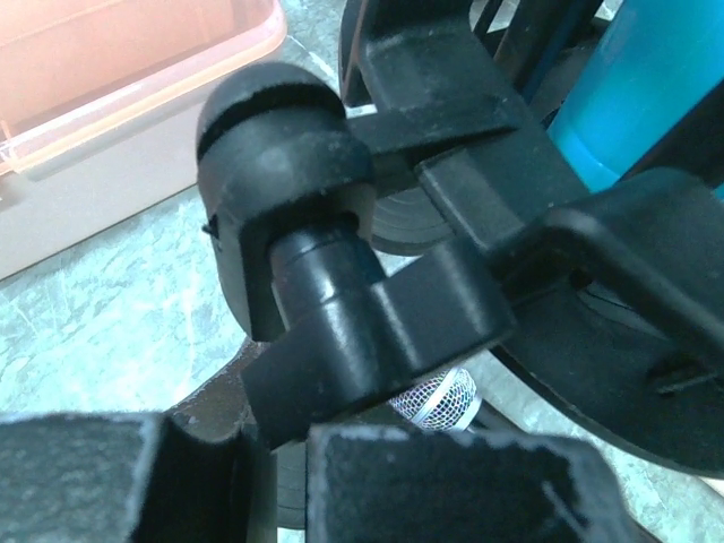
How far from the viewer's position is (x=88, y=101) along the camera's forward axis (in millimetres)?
238

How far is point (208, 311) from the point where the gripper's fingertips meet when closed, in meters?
0.20

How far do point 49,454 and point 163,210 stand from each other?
1.138 ft

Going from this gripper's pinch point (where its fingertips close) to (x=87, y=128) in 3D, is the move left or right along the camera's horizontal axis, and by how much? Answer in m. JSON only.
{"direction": "left", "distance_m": 0.125}

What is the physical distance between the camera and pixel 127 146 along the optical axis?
27.0cm

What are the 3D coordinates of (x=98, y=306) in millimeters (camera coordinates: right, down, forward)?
(-180, 24, 320)

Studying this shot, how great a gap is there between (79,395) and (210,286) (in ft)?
0.35

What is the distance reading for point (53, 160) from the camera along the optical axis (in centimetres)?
24.4

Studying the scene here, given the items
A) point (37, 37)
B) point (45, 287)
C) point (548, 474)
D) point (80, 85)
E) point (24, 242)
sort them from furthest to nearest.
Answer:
point (45, 287), point (24, 242), point (80, 85), point (37, 37), point (548, 474)

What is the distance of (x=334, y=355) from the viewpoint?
0.07 metres

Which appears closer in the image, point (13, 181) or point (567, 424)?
point (13, 181)

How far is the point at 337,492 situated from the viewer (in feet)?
0.10

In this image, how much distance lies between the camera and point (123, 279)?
328 millimetres

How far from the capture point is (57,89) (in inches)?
8.87

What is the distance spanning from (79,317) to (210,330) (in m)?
0.09

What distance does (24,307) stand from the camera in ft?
1.04

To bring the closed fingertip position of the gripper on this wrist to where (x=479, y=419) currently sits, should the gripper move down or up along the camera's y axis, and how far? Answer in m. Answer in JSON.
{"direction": "down", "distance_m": 0.062}

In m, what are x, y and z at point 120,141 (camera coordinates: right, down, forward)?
(-0.136, -0.073, 0.264)

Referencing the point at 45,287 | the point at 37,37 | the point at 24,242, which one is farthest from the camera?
the point at 45,287

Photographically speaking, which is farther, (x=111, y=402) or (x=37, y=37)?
(x=111, y=402)

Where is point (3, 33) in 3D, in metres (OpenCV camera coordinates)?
(-0.154, -0.102, 0.197)

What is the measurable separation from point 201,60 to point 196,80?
1.1 centimetres

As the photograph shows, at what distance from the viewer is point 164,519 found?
3.2 cm

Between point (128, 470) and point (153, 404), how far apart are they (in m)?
0.30

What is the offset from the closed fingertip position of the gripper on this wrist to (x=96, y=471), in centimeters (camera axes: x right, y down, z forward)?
(0.0, -0.5, -11.8)

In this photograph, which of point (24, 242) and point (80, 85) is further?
point (24, 242)

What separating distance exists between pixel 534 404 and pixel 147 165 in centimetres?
28.7
